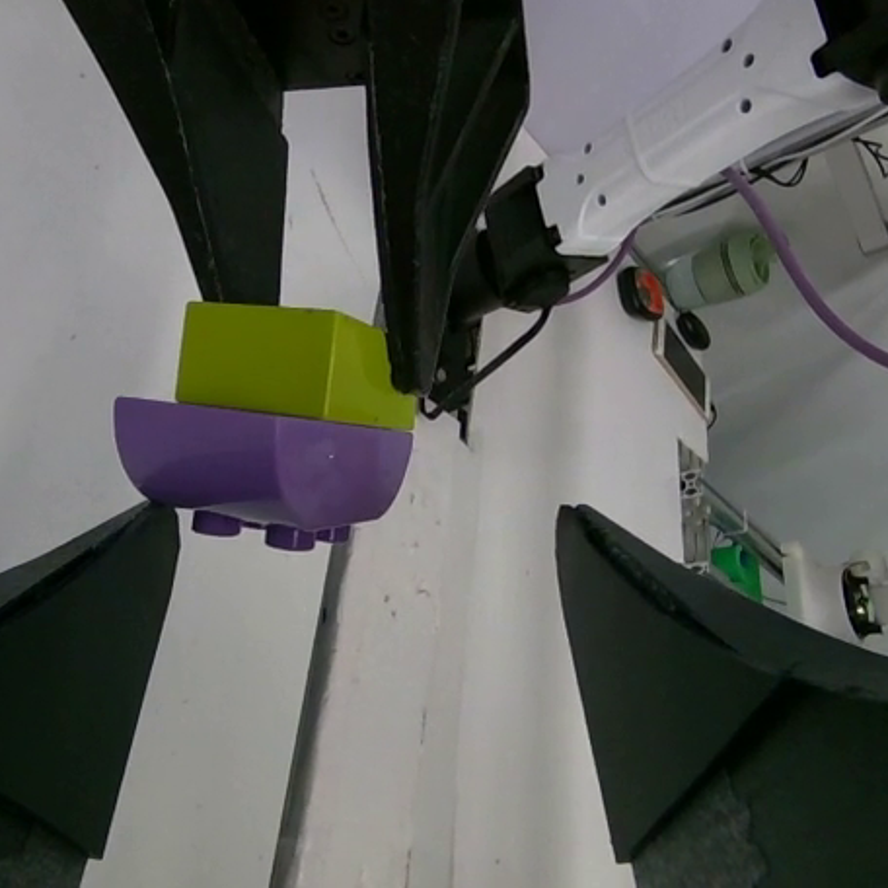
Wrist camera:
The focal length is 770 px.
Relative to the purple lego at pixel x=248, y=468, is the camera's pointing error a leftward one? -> no
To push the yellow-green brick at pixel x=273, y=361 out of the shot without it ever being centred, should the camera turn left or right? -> right
